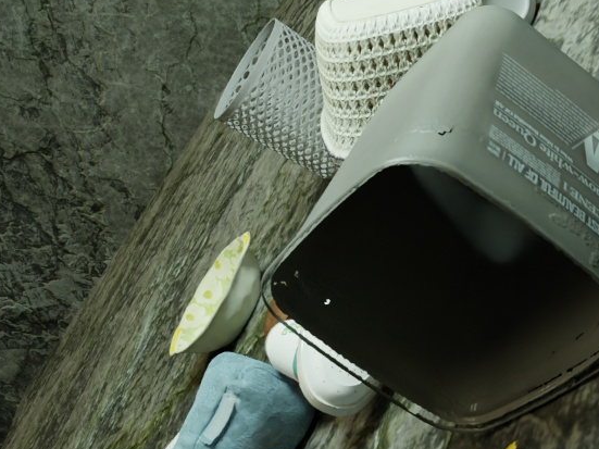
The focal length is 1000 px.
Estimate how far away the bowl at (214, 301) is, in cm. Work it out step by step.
Edge pixels: (247, 232), (179, 354)
Real size ≈ 20.2 cm
Size in the image = √((247 − 179)² + (354 − 232)²) = 140 px
Distance = focal length × real size / size in the image = 1000 × 20.2 / 140 = 144.3 cm
